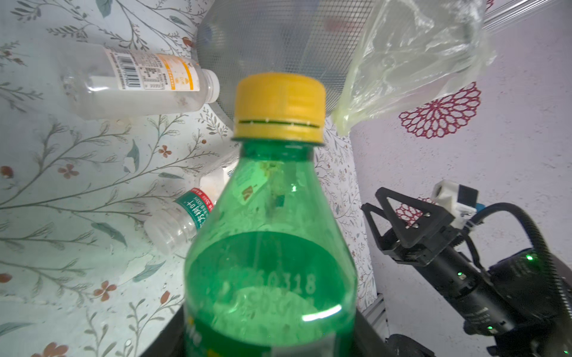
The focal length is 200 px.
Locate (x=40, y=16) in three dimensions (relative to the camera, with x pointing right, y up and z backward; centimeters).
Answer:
(-21.0, 14.0, -18.4)

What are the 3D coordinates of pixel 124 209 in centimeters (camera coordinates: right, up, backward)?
(-14.4, -3.0, -20.0)

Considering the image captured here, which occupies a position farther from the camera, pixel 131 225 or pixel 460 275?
pixel 460 275

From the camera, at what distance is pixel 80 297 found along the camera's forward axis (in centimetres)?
16.5

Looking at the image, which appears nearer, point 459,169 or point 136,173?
point 136,173

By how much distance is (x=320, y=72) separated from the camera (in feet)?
0.719

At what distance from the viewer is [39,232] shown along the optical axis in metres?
0.156

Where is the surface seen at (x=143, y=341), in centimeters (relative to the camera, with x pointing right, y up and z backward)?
(-11.9, -14.6, -18.9)

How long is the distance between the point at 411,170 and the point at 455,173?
113 mm

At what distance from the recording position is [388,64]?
17.6 cm

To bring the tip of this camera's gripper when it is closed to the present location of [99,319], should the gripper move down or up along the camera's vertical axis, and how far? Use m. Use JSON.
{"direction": "down", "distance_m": 0.063}

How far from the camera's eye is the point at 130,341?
7.17 inches

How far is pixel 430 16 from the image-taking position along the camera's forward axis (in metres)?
0.146

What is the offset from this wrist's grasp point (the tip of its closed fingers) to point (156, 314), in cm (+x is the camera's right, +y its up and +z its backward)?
(-11.2, -7.9, -10.7)

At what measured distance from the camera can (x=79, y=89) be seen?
0.157 metres

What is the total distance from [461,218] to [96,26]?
1.689 feet

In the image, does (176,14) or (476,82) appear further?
(476,82)

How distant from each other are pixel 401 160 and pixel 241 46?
0.692m

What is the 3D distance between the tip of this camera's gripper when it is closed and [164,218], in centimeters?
13.4

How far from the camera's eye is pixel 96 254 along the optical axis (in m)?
0.178

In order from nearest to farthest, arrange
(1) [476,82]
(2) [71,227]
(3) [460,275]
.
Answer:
(2) [71,227] → (3) [460,275] → (1) [476,82]

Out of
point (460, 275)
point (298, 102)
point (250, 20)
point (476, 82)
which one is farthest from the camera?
point (476, 82)

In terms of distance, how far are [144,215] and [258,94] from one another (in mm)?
204

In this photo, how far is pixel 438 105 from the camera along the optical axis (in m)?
0.661

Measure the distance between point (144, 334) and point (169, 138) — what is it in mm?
195

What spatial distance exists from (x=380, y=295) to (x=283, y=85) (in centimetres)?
83.6

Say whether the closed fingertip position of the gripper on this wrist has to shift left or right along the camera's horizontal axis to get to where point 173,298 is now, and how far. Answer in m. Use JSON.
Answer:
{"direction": "left", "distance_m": 0.102}
